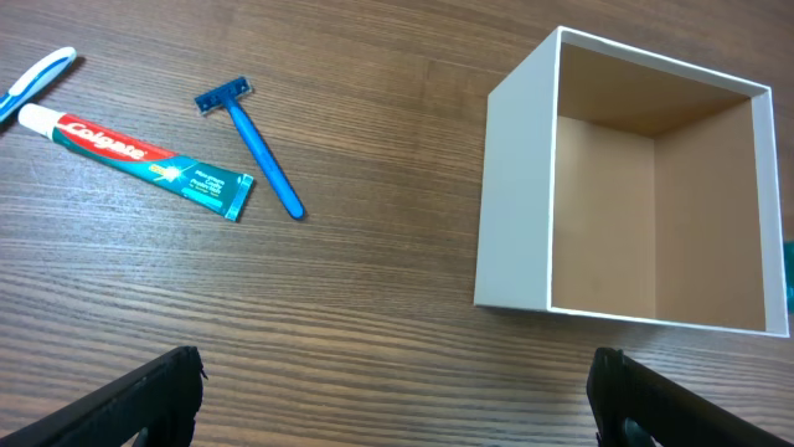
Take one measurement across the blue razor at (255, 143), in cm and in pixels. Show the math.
Physical size ≈ 11.3 cm
Opposite edges: (218, 87), (304, 217)
Apparent size = √((304 - 218)² + (217 - 87)²) = 156 px
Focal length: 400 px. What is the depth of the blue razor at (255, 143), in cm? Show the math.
Distance from the camera = focal length × physical size / apparent size = 400 × 11.3 / 156 = 29.0 cm
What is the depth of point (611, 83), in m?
0.315
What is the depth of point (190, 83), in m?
0.300
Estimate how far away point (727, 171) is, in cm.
32.0
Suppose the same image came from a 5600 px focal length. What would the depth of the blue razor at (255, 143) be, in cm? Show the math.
Distance from the camera = focal length × physical size / apparent size = 5600 × 11.3 / 156 = 405.6 cm
